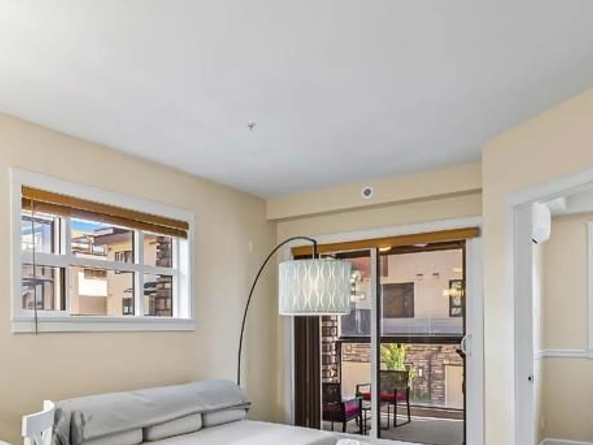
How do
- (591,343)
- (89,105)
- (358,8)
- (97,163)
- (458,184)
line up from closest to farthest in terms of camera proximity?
(358,8)
(89,105)
(97,163)
(458,184)
(591,343)

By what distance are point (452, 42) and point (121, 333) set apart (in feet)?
9.32

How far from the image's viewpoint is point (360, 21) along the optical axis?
299 centimetres

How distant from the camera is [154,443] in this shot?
3.76 meters

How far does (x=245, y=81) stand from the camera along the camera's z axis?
3514mm

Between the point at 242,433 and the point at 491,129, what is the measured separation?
109 inches

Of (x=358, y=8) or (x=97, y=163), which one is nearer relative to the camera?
(x=358, y=8)

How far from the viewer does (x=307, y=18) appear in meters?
2.91

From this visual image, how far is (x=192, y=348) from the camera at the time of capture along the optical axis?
5.04 meters

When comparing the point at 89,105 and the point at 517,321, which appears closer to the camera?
the point at 89,105

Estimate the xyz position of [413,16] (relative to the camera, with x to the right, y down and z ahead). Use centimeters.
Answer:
(45, -86, 300)

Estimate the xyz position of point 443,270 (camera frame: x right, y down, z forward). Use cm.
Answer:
(128, 53, 594)

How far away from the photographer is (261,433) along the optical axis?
14.1ft

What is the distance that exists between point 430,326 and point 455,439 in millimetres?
1097

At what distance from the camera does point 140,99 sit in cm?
358

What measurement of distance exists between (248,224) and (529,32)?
326 centimetres

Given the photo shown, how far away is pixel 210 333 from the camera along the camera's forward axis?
5.30 m

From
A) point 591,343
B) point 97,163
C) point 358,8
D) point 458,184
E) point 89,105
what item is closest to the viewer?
point 358,8

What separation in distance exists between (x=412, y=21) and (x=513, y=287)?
2.16m

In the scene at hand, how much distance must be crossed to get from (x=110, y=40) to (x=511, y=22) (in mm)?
1843

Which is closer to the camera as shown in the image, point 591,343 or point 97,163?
point 97,163

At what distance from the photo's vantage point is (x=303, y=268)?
4.16 metres

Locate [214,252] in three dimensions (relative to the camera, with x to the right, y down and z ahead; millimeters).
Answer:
(-816, 304, 5445)
